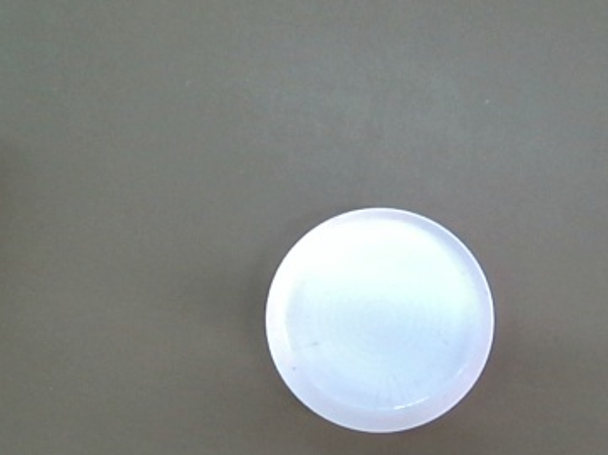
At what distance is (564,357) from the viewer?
1.709 feet

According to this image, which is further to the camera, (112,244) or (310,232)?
(112,244)

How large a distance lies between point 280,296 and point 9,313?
239 millimetres

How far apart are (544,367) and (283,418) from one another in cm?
22.7

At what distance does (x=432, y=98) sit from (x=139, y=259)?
0.276 metres

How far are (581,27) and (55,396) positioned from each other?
53.7cm

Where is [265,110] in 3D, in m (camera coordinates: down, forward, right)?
(-0.093, 0.550, -0.030)

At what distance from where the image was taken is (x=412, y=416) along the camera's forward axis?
1.737ft

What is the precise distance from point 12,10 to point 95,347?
28.2 centimetres

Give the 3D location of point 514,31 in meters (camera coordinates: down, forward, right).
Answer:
(-0.155, 0.520, 0.166)

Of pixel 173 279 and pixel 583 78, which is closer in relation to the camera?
pixel 583 78

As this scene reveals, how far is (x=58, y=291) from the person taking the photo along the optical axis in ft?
1.908

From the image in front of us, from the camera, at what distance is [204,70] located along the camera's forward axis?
0.556 metres

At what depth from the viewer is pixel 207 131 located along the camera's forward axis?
1.830 feet

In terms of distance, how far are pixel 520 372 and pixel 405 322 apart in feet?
0.351

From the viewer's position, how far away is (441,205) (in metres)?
0.532

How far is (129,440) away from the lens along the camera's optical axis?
0.578 m

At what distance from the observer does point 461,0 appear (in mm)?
525

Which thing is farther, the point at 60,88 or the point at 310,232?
the point at 60,88

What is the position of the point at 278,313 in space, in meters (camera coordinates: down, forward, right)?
(0.071, 0.540, -0.020)

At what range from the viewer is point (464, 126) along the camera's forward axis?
52.7cm
